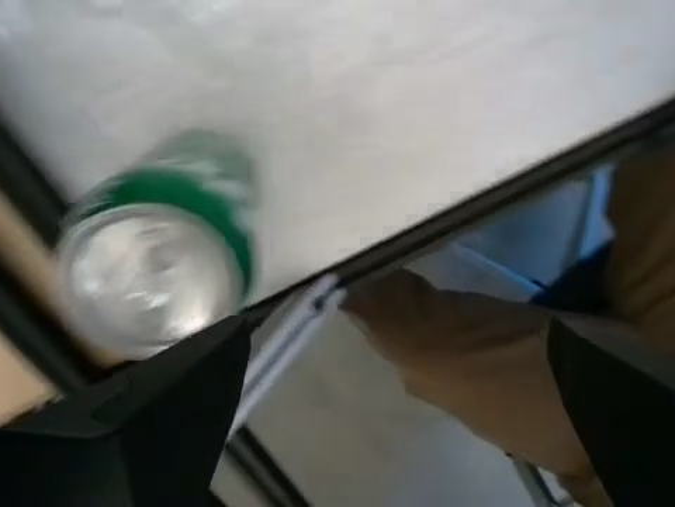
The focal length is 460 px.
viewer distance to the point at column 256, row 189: 26 centimetres
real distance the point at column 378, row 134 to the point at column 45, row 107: 18 centimetres
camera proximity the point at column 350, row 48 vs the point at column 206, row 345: the point at column 206, row 345
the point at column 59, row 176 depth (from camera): 25 centimetres
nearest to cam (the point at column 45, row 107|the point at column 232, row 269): the point at column 232, row 269
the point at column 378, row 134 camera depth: 26 centimetres
